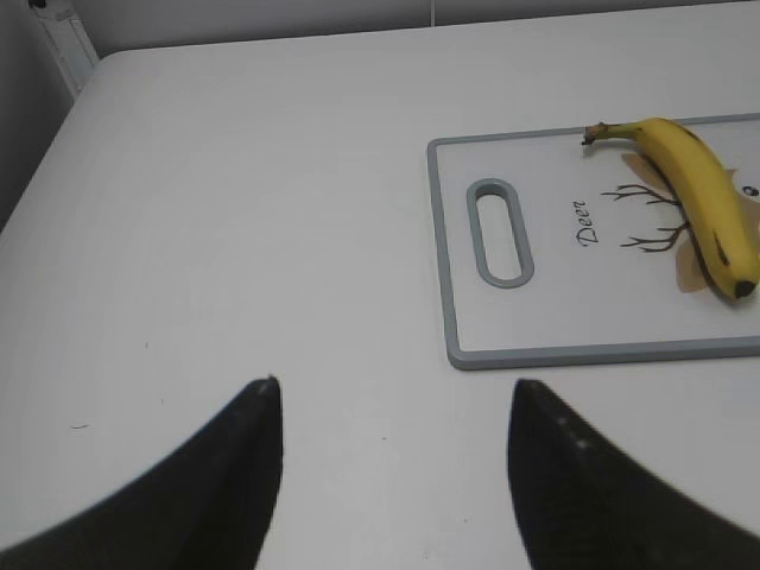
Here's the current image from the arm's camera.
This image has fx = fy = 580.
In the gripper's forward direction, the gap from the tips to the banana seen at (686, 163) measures 33.3 cm.
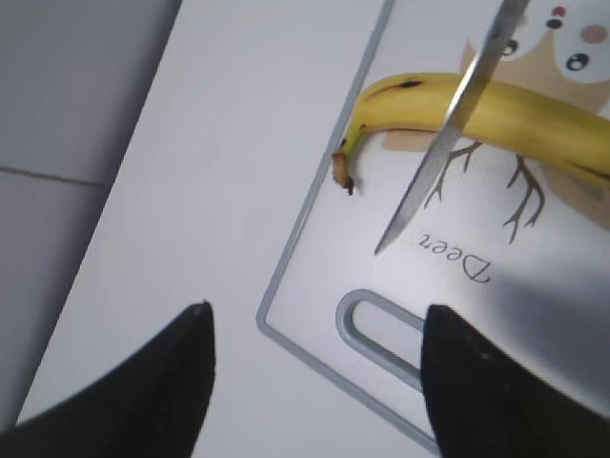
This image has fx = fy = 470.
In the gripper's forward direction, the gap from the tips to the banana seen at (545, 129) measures 14.3 cm.
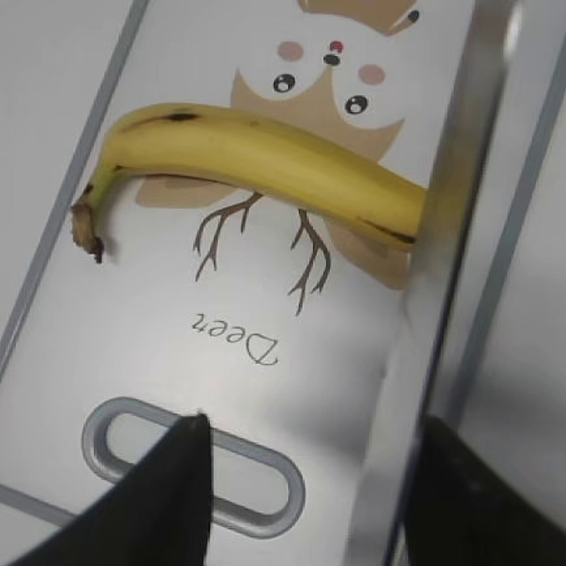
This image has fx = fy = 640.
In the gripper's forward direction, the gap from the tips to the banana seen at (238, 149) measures 19.4 cm.
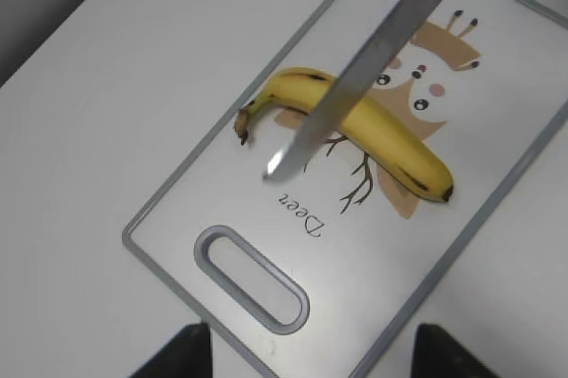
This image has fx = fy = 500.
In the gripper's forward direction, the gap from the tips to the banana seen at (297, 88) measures 30.8 cm.
